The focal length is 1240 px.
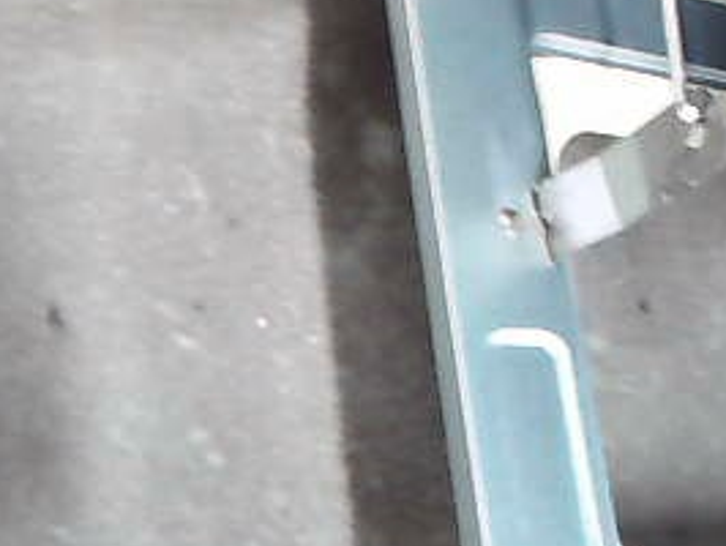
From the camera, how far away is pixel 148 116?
239mm

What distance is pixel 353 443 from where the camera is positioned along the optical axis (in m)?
0.243

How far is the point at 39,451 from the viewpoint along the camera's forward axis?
0.207 meters

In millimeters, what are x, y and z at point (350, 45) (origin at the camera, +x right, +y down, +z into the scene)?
(-3, -50, 274)

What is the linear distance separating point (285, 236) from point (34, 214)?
0.170 feet

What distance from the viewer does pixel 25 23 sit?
23.1 cm

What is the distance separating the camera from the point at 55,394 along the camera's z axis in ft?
0.696

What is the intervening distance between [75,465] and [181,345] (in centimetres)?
3.1

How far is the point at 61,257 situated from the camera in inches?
8.68

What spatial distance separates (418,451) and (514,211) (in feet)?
0.184

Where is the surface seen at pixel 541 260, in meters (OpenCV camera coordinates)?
(0.032, -0.002, 0.225)

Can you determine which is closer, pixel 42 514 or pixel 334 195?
pixel 42 514

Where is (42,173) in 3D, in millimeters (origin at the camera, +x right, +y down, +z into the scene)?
(-58, -18, 223)

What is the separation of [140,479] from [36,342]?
3.0 cm

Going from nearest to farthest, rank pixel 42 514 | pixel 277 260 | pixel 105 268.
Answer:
pixel 42 514 < pixel 105 268 < pixel 277 260

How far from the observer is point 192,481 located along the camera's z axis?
221mm

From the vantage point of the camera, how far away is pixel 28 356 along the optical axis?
0.693 feet

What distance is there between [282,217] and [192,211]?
0.79 inches

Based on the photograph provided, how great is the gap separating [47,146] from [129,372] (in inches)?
1.74

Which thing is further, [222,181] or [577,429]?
[222,181]

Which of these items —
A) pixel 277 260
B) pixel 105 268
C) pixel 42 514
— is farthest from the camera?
pixel 277 260

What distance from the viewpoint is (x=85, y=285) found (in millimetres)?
221

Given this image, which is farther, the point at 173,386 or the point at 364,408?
the point at 364,408
